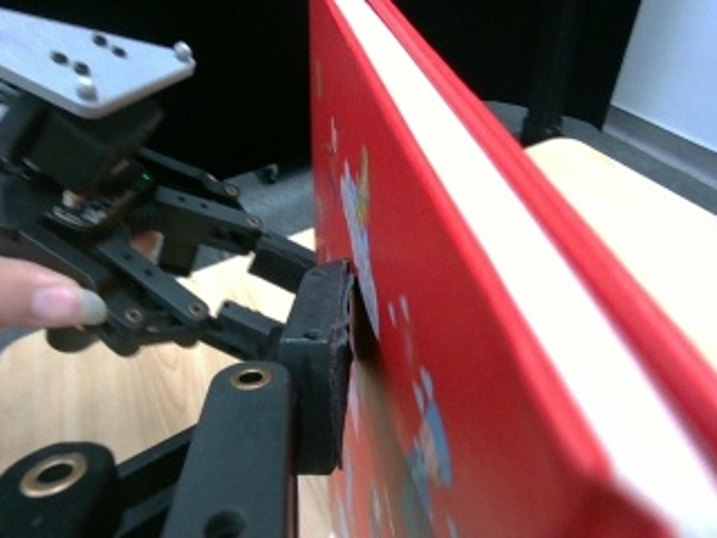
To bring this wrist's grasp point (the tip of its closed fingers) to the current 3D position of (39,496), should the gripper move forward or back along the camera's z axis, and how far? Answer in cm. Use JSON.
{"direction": "back", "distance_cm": 5.4}

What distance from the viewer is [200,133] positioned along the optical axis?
1310 millimetres

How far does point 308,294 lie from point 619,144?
70.62 inches

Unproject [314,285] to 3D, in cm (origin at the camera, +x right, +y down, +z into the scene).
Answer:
(-0.9, 0.4, 10.7)

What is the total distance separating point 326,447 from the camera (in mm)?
85

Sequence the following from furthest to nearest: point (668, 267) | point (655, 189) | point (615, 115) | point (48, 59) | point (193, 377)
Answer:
point (615, 115), point (655, 189), point (668, 267), point (193, 377), point (48, 59)

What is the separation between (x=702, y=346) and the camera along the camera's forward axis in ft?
1.074

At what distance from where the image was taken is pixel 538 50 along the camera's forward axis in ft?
4.604

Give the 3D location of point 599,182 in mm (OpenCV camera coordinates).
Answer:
(241, -86, 477)

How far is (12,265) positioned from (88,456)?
136 mm

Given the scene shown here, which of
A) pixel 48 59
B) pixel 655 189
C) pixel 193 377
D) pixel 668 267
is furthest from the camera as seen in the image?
pixel 655 189

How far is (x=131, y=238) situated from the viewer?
22.0cm

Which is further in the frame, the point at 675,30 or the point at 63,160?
the point at 675,30

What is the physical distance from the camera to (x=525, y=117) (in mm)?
1543

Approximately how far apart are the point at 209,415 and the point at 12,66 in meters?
0.143

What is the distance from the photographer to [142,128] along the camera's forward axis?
188 mm

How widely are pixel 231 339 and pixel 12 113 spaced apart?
0.346 ft

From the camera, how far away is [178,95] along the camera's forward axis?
3.984ft

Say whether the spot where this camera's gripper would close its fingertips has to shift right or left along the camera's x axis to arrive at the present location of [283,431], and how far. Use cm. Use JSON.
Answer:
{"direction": "left", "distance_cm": 2.2}

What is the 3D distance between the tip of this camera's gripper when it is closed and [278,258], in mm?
127

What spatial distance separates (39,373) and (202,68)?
1.013 metres

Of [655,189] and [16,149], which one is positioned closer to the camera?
[16,149]

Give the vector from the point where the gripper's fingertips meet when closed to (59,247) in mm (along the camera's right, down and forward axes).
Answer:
(-118, -16, 62)

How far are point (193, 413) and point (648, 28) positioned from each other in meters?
1.695

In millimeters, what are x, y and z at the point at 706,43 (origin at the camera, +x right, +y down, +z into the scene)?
(961, -621, 1301)

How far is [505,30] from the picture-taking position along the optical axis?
1444mm

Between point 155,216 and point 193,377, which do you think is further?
point 193,377
